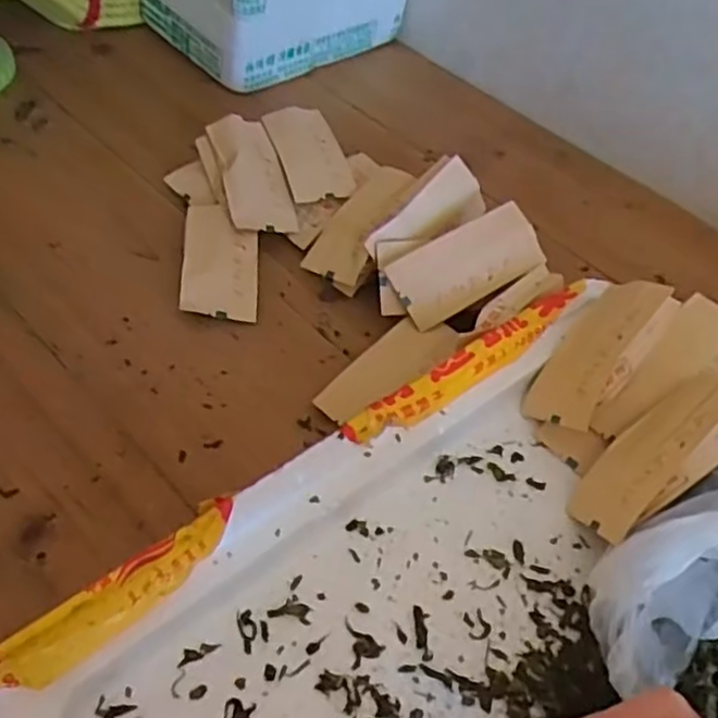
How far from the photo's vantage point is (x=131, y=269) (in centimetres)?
53.6

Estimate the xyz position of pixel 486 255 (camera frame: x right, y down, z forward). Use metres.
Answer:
(0.091, -0.074, 0.527)

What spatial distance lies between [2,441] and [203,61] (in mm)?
445

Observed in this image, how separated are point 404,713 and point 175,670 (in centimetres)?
10.9

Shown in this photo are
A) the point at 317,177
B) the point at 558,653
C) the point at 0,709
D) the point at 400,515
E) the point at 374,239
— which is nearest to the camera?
the point at 0,709

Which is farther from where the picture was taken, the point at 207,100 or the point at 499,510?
the point at 207,100

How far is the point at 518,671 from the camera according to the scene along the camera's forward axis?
366 millimetres

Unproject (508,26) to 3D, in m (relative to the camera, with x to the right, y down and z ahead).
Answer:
(0.148, -0.329, 0.734)

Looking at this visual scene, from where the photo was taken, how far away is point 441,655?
1.201 ft

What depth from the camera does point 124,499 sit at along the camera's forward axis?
0.424m

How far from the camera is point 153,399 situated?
0.467 meters

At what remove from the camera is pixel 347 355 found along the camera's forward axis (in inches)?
20.22

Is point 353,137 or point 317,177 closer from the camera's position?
point 317,177

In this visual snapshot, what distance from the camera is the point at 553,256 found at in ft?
1.997

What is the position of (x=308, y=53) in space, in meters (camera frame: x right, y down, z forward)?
(-0.050, -0.302, 0.733)

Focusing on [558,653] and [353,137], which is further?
[353,137]

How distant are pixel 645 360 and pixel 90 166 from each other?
1.487ft

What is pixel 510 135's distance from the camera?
738 millimetres

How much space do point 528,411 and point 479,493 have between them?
69 mm

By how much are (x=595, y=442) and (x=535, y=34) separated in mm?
453

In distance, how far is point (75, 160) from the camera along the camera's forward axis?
612 millimetres

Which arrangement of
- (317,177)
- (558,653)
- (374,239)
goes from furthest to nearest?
1. (317,177)
2. (374,239)
3. (558,653)

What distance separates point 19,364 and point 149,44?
427mm
